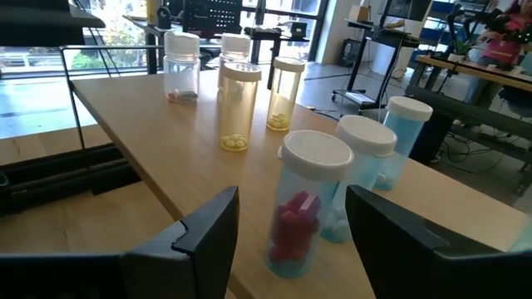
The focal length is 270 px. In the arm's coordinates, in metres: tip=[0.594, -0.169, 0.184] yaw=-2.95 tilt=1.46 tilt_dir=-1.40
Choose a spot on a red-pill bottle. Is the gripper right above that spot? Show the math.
Red-pill bottle: at (303, 203)
Spot straight below the gripper: (297, 194)
Error right in the image ~ 0.001 m
Error up in the image ~ -0.011 m
Image right, in the arm's axes = (cos(yaw), sin(yaw)) = (cos(-2.95), sin(-2.95)) = (-0.982, -0.190)
Image up, in the arm's axes = (-sin(yaw), cos(yaw)) = (0.190, -0.982)
Move = error right * image right + error up * image up = 0.001 * (-0.982, -0.190) + (-0.011) * (0.190, -0.982) = (-0.003, 0.011) m
New position = tip + move = (0.594, -0.169) + (-0.003, 0.011) = (0.591, -0.158) m
Length of the move = sqrt((-0.003)**2 + 0.011**2) = 0.011 m
Lined up (within 0.02 m)? 0.011 < 0.02, so yes
